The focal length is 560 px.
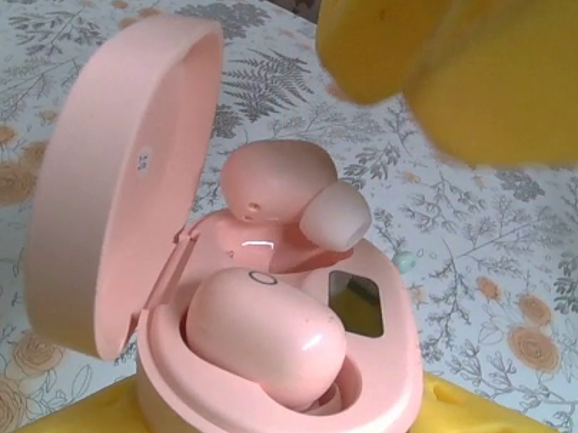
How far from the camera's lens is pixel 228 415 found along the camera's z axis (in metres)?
0.062

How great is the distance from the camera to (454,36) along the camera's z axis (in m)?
0.064

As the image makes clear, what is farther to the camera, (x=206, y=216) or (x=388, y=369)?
(x=206, y=216)

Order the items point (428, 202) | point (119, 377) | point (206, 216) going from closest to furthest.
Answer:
point (206, 216) → point (119, 377) → point (428, 202)

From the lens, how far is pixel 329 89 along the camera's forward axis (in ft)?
2.022

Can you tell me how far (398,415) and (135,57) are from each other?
53 millimetres

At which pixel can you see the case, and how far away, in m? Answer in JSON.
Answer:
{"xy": [276, 413], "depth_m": 0.063}

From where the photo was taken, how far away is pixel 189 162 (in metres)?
0.101

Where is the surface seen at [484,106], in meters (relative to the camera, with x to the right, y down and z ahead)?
(0.022, -0.012, 0.063)

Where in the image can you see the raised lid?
(118, 185)

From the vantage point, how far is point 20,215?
14.68 inches

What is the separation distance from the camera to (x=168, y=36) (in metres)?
0.070

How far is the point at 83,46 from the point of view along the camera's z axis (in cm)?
54.6

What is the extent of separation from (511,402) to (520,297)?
103 millimetres

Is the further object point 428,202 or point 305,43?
point 305,43

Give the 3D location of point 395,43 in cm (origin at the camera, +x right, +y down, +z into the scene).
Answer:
(1.7, -2.8, 9.1)

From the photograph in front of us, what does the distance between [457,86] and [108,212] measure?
4.1 cm

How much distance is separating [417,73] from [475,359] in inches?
14.30

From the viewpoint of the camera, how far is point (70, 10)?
1.935 ft
